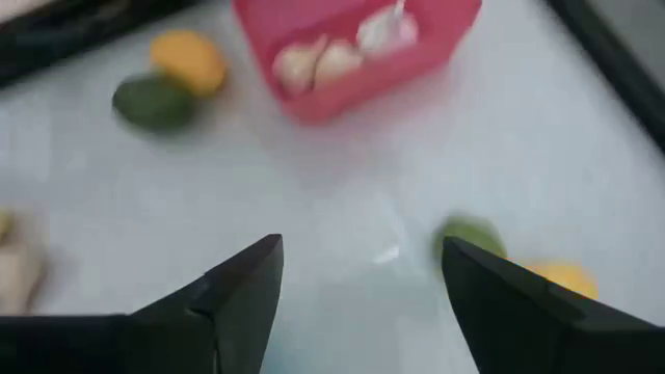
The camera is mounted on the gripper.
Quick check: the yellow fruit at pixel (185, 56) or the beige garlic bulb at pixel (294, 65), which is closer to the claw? The beige garlic bulb.
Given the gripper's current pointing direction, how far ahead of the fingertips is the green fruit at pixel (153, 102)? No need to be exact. 0.21 m.
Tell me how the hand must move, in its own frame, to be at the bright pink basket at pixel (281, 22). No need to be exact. 0.06 m to the left / 0.09 m up / 0.27 m forward.
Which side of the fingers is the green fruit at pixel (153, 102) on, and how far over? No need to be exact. 0.17 m to the left.
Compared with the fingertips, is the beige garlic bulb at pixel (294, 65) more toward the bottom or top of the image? Top.
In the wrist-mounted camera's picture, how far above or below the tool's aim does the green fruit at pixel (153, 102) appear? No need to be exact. 0.02 m up.
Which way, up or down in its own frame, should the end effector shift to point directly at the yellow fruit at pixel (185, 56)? Up.
